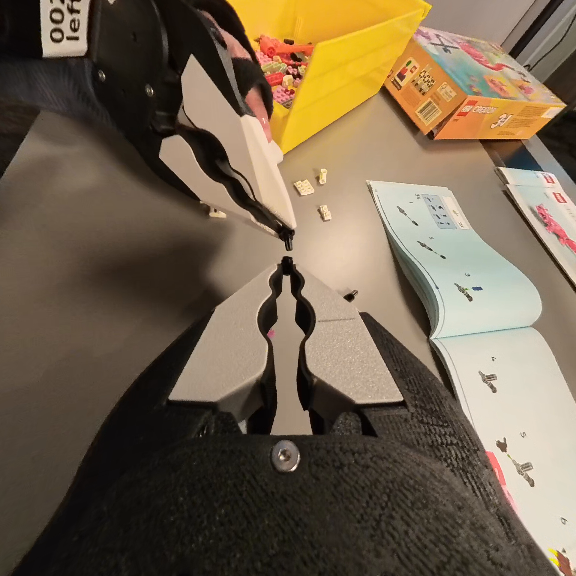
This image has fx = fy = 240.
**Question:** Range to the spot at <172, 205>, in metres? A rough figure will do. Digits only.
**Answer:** 0.21

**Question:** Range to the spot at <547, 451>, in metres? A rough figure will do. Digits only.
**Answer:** 0.19

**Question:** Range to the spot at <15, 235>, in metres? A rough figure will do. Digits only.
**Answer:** 0.17

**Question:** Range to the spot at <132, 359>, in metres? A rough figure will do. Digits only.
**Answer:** 0.16

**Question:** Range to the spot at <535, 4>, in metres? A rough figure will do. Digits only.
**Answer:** 2.16

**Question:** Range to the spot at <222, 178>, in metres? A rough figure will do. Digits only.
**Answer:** 0.16

